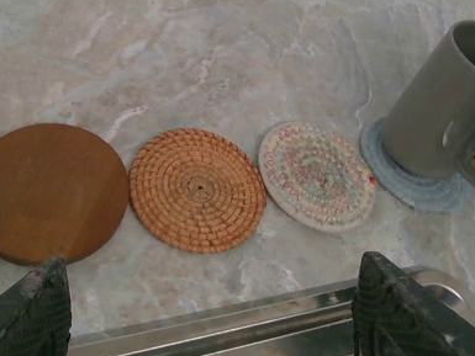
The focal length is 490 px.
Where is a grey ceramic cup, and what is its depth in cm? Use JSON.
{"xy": [438, 139], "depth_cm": 38.2}
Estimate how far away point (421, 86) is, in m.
0.39
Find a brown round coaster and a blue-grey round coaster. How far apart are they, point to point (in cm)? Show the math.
Brown round coaster: pixel (47, 186), depth ~ 33.4 cm
Blue-grey round coaster: pixel (431, 195), depth ~ 42.6 cm
Difference across the image ~ 31.0 cm
Depth difference = 42.6 - 33.4 = 9.2 cm
Distance = sqrt(difference across the image**2 + depth difference**2) = sqrt(31.0**2 + 9.2**2) = 32.3 cm
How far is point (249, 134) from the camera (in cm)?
42.5
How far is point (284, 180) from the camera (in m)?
0.39
